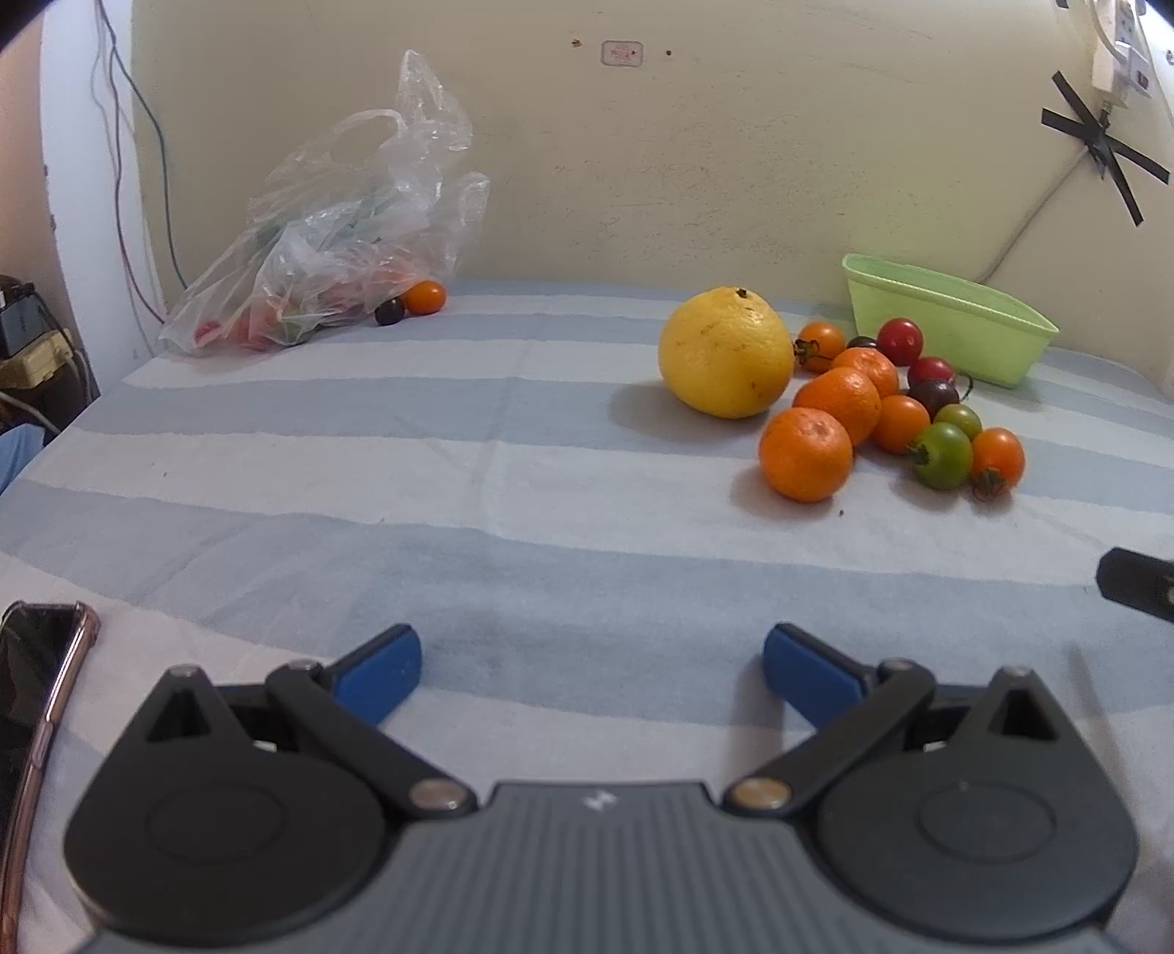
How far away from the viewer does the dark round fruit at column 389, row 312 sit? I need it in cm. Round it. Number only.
36
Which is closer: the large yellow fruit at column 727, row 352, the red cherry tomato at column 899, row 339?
large yellow fruit
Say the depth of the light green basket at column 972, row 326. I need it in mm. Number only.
284
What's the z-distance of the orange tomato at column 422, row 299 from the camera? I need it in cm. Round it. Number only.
38
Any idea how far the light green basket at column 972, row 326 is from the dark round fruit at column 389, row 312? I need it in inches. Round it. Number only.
16
